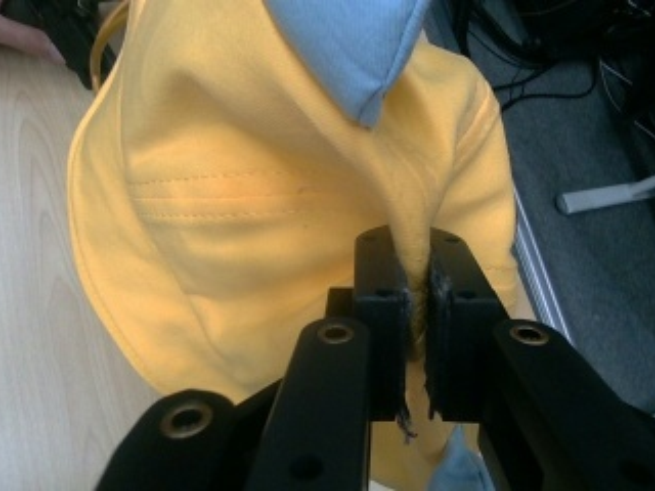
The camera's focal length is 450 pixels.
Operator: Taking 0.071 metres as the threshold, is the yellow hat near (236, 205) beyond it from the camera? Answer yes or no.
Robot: yes
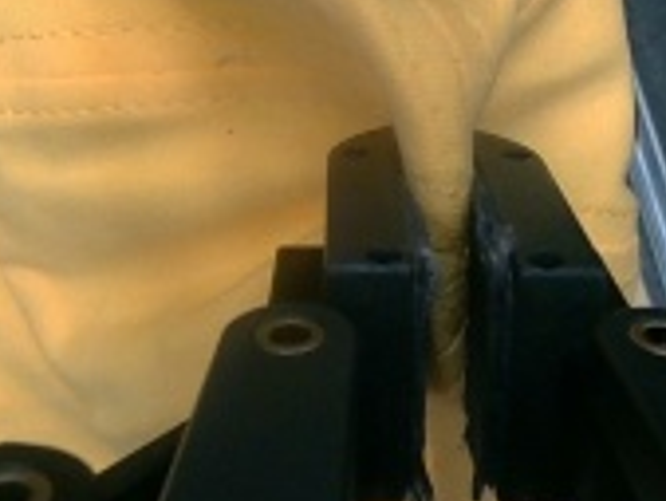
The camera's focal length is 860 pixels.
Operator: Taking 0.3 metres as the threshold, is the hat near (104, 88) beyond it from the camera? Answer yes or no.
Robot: no
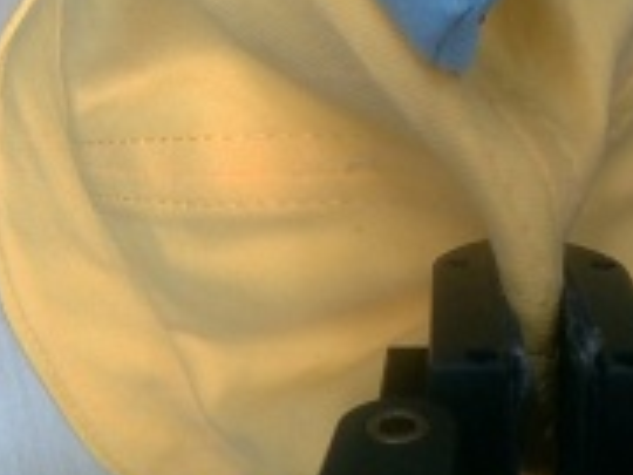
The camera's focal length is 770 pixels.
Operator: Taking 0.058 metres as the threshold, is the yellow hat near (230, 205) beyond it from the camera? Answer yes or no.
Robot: yes
